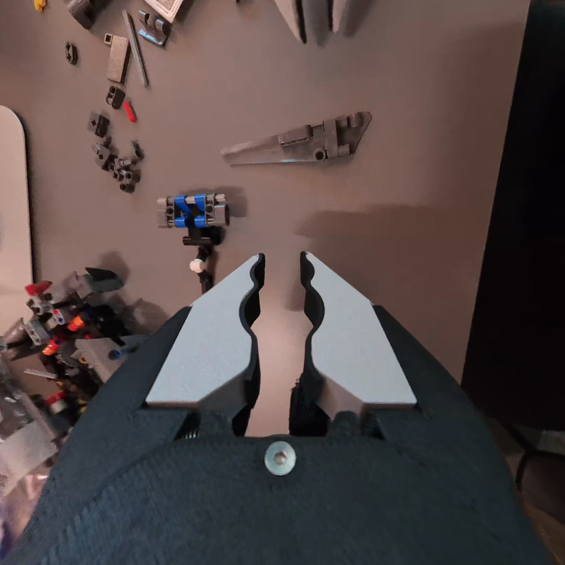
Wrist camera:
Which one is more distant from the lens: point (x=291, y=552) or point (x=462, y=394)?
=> Point (x=462, y=394)
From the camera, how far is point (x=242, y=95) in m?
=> About 0.185 m
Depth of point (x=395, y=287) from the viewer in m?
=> About 0.175 m
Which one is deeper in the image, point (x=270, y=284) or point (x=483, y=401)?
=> Point (x=483, y=401)
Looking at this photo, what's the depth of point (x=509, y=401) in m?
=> About 0.281 m
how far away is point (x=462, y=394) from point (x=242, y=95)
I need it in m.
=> About 0.218 m
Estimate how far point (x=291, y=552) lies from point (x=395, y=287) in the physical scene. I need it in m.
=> About 0.160 m
